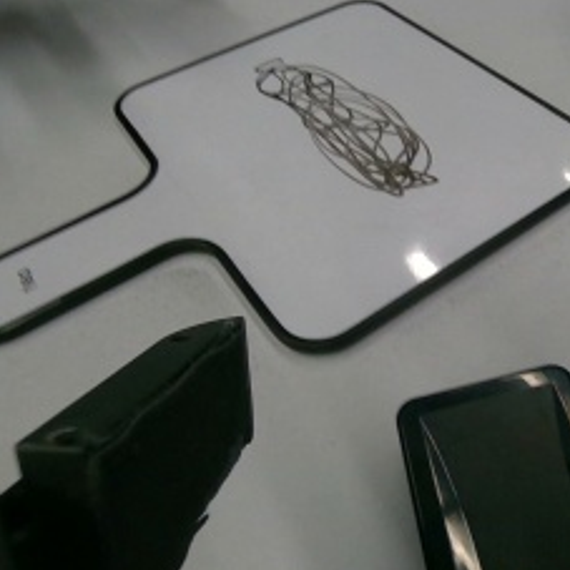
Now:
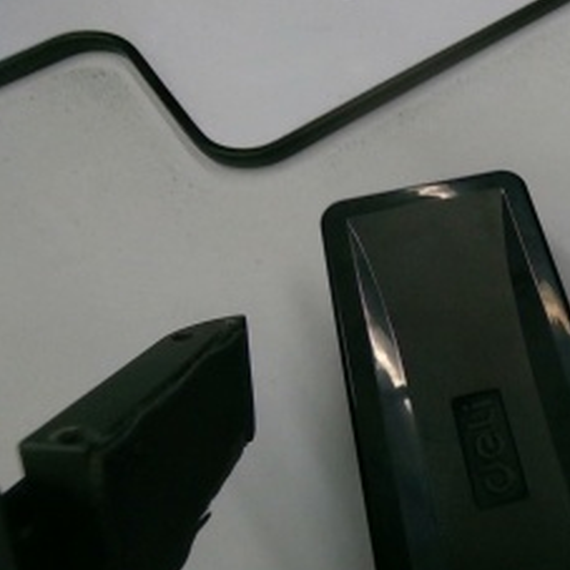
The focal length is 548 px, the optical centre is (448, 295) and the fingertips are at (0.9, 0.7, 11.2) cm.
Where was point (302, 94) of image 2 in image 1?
[365, 286]
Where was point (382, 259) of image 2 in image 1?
[453, 453]
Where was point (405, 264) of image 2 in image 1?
[473, 458]
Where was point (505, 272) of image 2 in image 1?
[563, 463]
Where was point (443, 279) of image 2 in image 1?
[508, 472]
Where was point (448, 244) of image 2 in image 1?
[509, 437]
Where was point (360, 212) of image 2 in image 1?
[430, 409]
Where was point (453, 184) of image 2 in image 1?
[509, 379]
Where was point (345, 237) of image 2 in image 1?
[419, 433]
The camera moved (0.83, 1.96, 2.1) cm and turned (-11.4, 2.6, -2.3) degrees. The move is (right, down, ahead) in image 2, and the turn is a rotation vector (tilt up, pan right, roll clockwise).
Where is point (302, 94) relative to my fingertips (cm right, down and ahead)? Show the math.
Match in image 1: (365, 286)
Lens distortion: small
With the camera's turn undone = (365, 286) rotated by (11.4, -2.6, 2.3) degrees = (340, 171)
Disparity in y = 171 - 94 = 77 px
Pixels from centre = 171 - 295 = -124 px
Depth = (focal length · move down - pixels from centre · move ahead) / disparity = (548 · 1.96 - (-124) · 2.1) / 77 = (1074.08 - (-260.4)) / 77 = 1334.48 / 77 = 17.3 cm
Right of the camera = (x - centre x) · depth / focal length = (302 - 448) · 17.3 / 548 = -4.6 cm
Down from the camera = (y - centre y) · depth / focal length = (94 - 295) · 17.3 / 548 = -6.3 cm
From the fingertips = (right, down, depth) - fingertips = (-4.6, -6.3, 17.3) - (0.9, 0.7, 11.2) = (-5.5, -7.0, 6.1) cm
If I closed now, would that point be between the fingertips? no
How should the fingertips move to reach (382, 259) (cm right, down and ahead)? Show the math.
Match in image 1: (453, 453)
Lens distortion: small
With the camera's turn undone = (453, 453) rotated by (11.4, -2.6, 2.3) degrees = (424, 340)
Disparity in y = 340 - 259 = 81 px
Pixels from centre = 340 - 295 = 45 px
Depth = (focal length · move down - pixels from centre · move ahead) / disparity = (548 · 1.96 - 45 · 2.1) / 81 = (1074.08 - 94.5) / 81 = 979.58 / 81 = 12.1 cm
Right of the camera = (x - centre x) · depth / focal length = (382 - 448) · 12.1 / 548 = -1.5 cm
Down from the camera = (y - centre y) · depth / focal length = (259 - 295) · 12.1 / 548 = -0.8 cm
From the fingertips = (right, down, depth) - fingertips = (-1.5, -0.8, 12.1) - (0.9, 0.7, 11.2) = (-2.4, -1.5, 0.9) cm
If I closed now, would that point be between the fingertips? maybe
